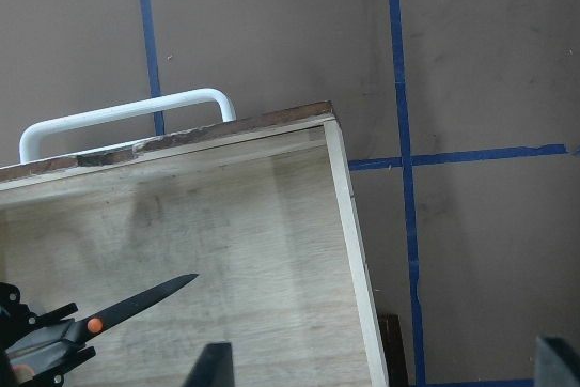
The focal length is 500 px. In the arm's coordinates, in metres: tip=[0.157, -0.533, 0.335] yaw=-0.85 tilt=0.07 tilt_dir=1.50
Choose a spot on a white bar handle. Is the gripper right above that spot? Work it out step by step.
White bar handle: at (29, 143)
Going straight down, the gripper lands at: (376, 209)
Gap right in the image ≈ -0.260 m
Gap up in the image ≈ 0.072 m
Image right, in the arm's axes = (cos(yaw), sin(yaw)) = (cos(-0.85), sin(-0.85)) = (0.660, -0.751)
Image up, in the arm's axes = (-sin(yaw), cos(yaw)) = (0.751, 0.660)
Move = gap right × image right + gap up × image up = -0.260 × (0.660, -0.751) + 0.072 × (0.751, 0.660) = (-0.118, 0.243) m
Goal = tip + move = (0.157, -0.533) + (-0.118, 0.243) = (0.039, -0.290) m
Length of the move = √((-0.118)² + 0.243²) = 0.270 m
Lined up (within 0.02 m)? 0.270 ≥ 0.02, so no
